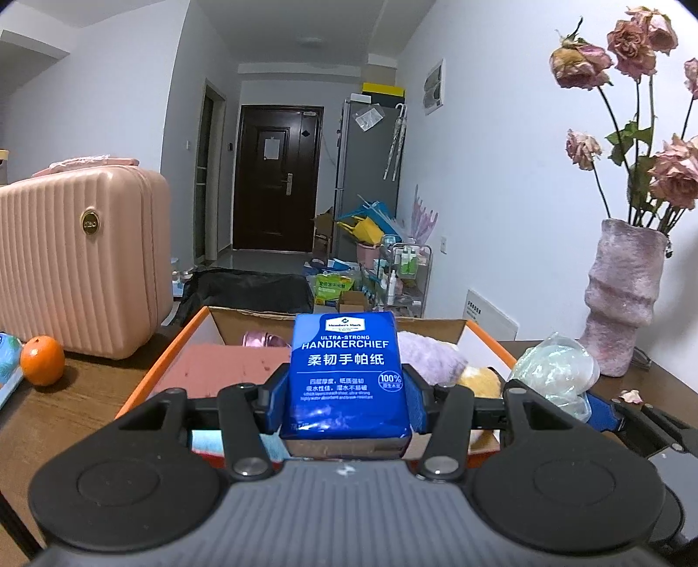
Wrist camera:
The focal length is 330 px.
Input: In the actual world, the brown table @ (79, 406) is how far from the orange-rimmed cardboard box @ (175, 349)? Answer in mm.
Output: ~147 millimetres
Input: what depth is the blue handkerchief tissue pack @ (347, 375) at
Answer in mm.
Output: ~139 millimetres
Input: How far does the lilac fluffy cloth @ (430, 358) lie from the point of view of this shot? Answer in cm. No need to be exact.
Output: ~23 centimetres
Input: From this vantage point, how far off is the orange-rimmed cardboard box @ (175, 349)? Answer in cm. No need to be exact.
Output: ~26 centimetres
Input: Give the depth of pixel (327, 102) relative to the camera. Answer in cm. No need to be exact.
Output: ~408 centimetres
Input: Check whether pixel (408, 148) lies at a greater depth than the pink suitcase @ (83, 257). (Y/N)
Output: Y
